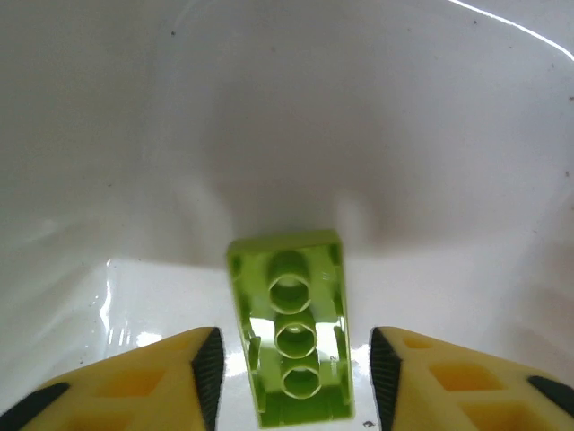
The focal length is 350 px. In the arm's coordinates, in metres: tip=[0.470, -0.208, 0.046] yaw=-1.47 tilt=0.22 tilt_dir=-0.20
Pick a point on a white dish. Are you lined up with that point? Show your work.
White dish: pixel (430, 180)
Where the gripper would land: (294, 327)
Offset right in the image ≈ 0.042 m
Offset up in the image ≈ 0.041 m
Image right, in the arm's axes = (cos(yaw), sin(yaw)) = (cos(-1.47), sin(-1.47)) = (0.101, -0.995)
Image up, in the arm's axes = (-sin(yaw), cos(yaw)) = (0.995, 0.101)
Move = offset right * image right + offset up * image up = 0.042 * (0.101, -0.995) + 0.041 * (0.995, 0.101) = (0.045, -0.038) m
Goal = tip + move = (0.470, -0.208) + (0.045, -0.038) = (0.515, -0.246) m
Distance to move = sqrt(0.045^2 + (-0.038)^2) = 0.059 m
Lined up (within 0.02 m)? 0.059 >= 0.02, so no
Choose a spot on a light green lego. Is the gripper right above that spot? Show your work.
Light green lego: pixel (291, 337)
Where the gripper would land: (294, 327)
Offset right in the image ≈ -0.001 m
Offset up in the image ≈ -0.005 m
Image right, in the arm's axes = (cos(yaw), sin(yaw)) = (cos(-1.47), sin(-1.47)) = (0.101, -0.995)
Image up, in the arm's axes = (-sin(yaw), cos(yaw)) = (0.995, 0.101)
Move = offset right * image right + offset up * image up = -0.001 * (0.101, -0.995) + (-0.005) * (0.995, 0.101) = (-0.005, 0.000) m
Goal = tip + move = (0.470, -0.208) + (-0.005, 0.000) = (0.465, -0.208) m
Distance to move = sqrt((-0.005)^2 + 0.000^2) = 0.005 m
Lined up (within 0.02 m)? 0.005 < 0.02, so yes
